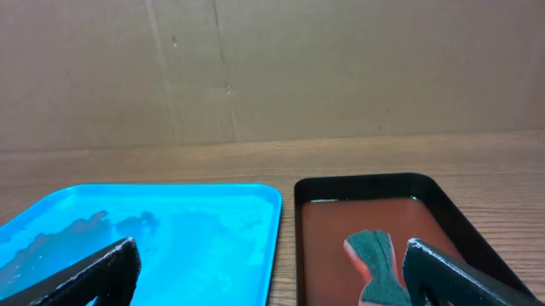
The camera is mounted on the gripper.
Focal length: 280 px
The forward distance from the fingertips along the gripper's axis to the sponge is 0.154 m.
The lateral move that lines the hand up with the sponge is 0.103 m to the right.
